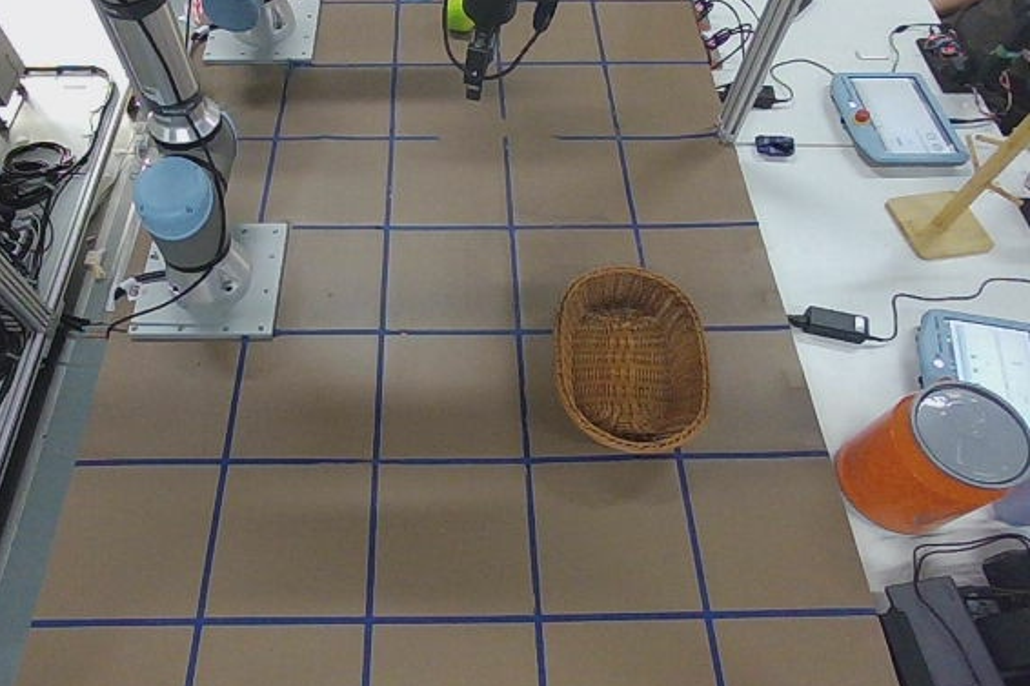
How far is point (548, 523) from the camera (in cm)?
101.4
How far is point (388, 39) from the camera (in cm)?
158.6
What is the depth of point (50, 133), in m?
2.376
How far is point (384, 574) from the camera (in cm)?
97.9
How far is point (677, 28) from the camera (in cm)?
161.7
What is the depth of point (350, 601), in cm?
96.0
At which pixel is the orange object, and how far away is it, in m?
(938, 455), 0.919 m
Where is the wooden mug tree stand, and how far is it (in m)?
(939, 226), 1.367 m
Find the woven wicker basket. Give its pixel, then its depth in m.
(643, 328), 1.162 m
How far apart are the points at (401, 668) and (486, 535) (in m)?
0.219
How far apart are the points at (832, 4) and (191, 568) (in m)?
2.034
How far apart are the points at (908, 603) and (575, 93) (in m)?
1.148
